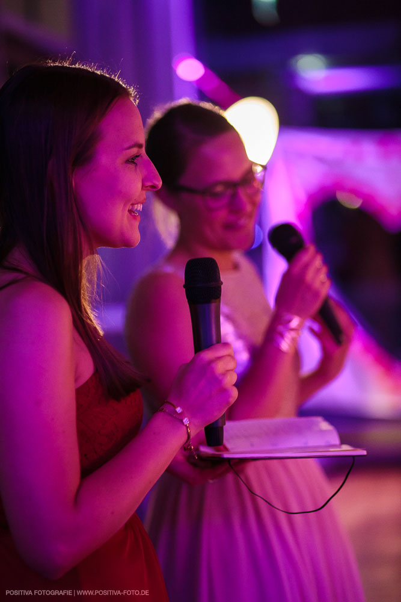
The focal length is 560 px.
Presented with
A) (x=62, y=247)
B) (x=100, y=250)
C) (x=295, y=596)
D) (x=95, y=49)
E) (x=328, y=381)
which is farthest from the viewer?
(x=95, y=49)

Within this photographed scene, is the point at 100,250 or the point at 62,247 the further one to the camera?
the point at 100,250

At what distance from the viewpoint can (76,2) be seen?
3.40 metres

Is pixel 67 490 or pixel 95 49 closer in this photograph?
pixel 67 490

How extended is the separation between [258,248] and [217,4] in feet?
6.71

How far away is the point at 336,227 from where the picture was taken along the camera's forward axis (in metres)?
4.52

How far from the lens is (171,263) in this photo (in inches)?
56.6

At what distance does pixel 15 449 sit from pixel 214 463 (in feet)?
1.74

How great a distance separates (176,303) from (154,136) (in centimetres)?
50

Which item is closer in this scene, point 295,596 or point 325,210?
point 295,596

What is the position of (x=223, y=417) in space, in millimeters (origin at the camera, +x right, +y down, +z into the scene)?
(41, 207, 1000)

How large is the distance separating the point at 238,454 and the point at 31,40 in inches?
112

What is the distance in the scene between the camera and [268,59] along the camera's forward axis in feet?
16.4

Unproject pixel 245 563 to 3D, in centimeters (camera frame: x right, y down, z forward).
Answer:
(10, 59, 127)

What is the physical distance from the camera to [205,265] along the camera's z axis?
1023 mm

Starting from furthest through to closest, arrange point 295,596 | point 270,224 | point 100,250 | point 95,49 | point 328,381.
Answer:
point 270,224, point 95,49, point 100,250, point 328,381, point 295,596

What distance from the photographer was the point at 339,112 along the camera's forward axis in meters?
4.92

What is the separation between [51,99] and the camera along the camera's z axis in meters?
0.87

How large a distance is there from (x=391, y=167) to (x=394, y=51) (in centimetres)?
125

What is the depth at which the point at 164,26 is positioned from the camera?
3.46 meters

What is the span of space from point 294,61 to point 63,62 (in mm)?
4361

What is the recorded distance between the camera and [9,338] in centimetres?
74

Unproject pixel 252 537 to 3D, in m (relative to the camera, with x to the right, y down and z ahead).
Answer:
(0.12, 0.55, 1.30)
